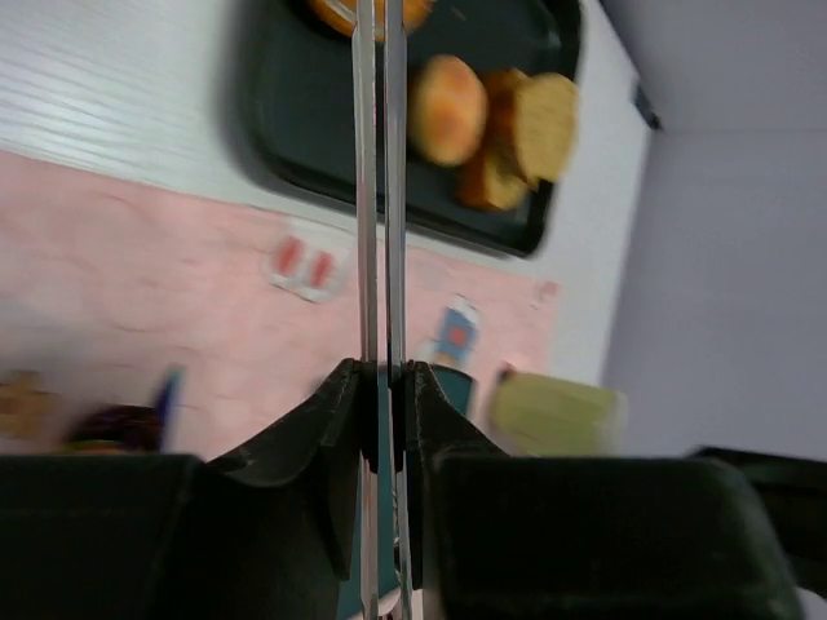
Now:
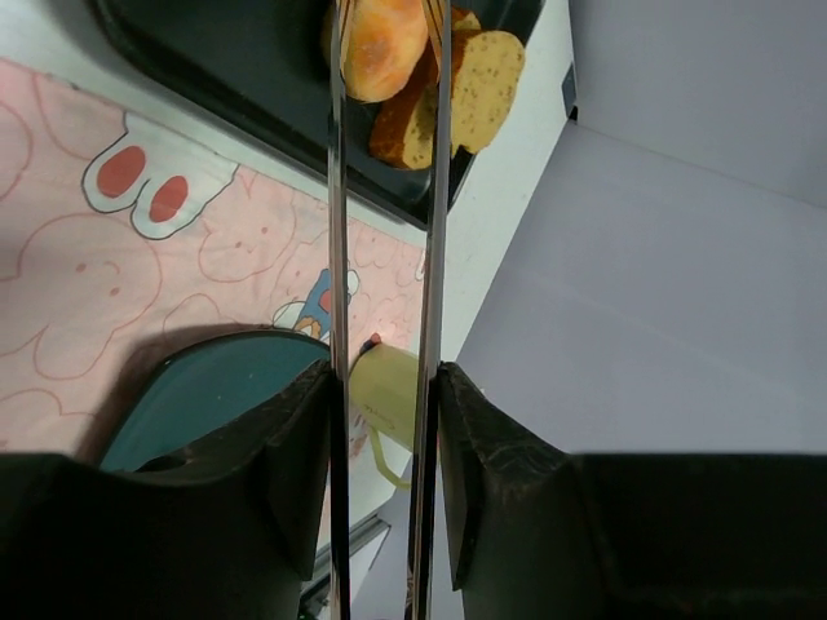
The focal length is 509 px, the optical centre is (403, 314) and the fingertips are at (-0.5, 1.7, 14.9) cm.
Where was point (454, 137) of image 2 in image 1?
[529, 172]
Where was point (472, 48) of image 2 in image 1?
[523, 97]
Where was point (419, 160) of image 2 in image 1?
[506, 200]
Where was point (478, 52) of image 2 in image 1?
[529, 98]
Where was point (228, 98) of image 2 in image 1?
[351, 189]
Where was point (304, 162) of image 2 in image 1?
[415, 222]
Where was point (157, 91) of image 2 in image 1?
[302, 197]
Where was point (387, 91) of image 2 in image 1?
[465, 152]
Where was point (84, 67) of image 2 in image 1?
[258, 193]
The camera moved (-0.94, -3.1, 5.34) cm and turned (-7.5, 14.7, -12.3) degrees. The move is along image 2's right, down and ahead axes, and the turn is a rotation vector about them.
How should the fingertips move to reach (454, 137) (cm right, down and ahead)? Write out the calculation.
Match in image 1: (529, 172)
Lens distortion: small
Corrected for the turn = (529, 172) rotated by (7.5, -14.7, 12.3) degrees = (434, 121)
Parallax in x = 434 - 454 = -20 px
Pixels from centre = 434 - 403 = 31 px
Depth = (focal length * move right - pixels from centre * move ahead) / parallax = (509 * (-0.94) - 31 * 5.34) / (-20) = (-478.46 - 165.54) / (-20) = -644 / (-20) = 32.2 cm
Right of the camera = (x - centre x) * depth / focal length = (454 - 403) * 32.2 / 509 = 3.2 cm
Down from the camera = (y - centre y) * depth / focal length = (137 - 314) * 32.2 / 509 = -11.2 cm
From the fingertips = (right, down, depth) - fingertips = (3.2, -11.2, 32.2) - (-0.5, 1.7, 14.9) = (3.7, -12.9, 17.3) cm
Is that point where the fingertips would close? no
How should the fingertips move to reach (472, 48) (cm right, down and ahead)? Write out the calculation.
Match in image 1: (523, 97)
Lens distortion: small, but there's too little parallax to triangulate reliably
Estimated depth ≈ 29.7 cm
Right of the camera ≈ 4.0 cm
Down from the camera ≈ -15.7 cm
From the fingertips = (right, down, depth) - fingertips = (4.0, -15.7, 29.7) - (-0.5, 1.7, 14.9) = (4.5, -17.4, 14.8) cm
Is that point where the fingertips would close? no
